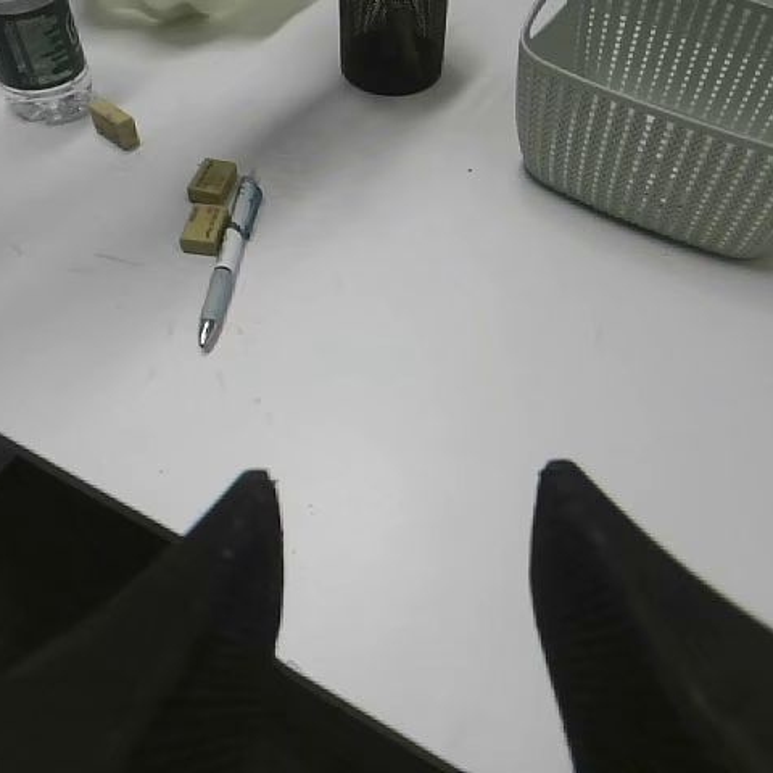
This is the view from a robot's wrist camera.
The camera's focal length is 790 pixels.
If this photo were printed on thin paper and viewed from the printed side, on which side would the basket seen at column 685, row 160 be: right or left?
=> right
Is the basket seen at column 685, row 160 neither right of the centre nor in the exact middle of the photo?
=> no
